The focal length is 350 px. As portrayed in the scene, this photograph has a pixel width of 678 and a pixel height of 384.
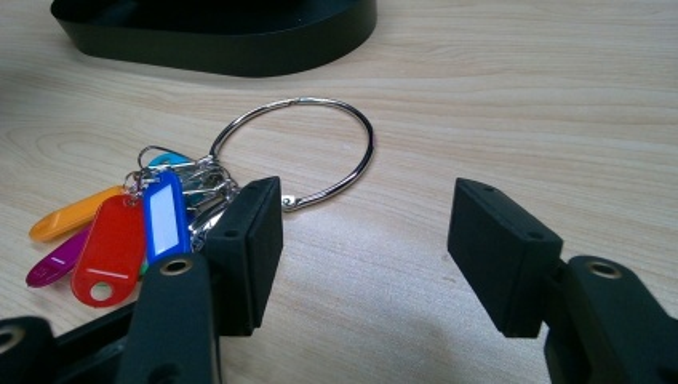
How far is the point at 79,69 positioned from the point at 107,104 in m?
0.07

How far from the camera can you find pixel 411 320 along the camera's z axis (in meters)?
0.12

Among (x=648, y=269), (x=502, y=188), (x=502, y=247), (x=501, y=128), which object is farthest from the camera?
(x=501, y=128)

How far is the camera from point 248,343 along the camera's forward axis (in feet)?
0.41

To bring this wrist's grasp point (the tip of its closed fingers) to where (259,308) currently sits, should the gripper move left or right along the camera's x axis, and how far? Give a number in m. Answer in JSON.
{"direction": "left", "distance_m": 0.026}

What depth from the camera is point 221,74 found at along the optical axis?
0.25 metres

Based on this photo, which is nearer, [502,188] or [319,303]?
[319,303]

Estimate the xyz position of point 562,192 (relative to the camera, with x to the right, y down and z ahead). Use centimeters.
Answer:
(9.7, 0.0, 15.0)

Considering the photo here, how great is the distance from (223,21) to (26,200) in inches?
8.11

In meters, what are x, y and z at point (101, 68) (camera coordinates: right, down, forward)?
(-0.189, -0.099, 0.276)

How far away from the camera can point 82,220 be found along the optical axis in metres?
0.16

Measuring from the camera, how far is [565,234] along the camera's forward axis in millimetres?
137

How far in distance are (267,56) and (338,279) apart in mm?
159

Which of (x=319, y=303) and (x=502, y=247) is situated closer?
(x=502, y=247)

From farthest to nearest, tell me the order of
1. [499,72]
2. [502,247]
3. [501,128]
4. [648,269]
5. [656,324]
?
[499,72], [501,128], [648,269], [502,247], [656,324]

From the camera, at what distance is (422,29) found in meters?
0.26

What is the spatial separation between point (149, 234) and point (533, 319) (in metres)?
0.13

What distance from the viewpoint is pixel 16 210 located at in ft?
0.60

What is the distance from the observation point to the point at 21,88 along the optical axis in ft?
0.88

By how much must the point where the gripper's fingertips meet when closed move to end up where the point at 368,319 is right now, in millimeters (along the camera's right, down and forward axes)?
(2, 39, 12)

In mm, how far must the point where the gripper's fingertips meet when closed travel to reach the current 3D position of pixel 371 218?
41

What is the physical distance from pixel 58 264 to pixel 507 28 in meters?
0.30

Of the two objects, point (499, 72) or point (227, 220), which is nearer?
point (227, 220)

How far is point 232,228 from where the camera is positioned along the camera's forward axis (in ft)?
0.24

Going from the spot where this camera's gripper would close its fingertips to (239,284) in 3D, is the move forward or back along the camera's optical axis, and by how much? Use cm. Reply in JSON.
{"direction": "back", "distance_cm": 4.1}

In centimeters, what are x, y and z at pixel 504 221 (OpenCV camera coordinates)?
(3.6, 0.7, 7.6)

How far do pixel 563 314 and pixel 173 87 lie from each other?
0.848ft
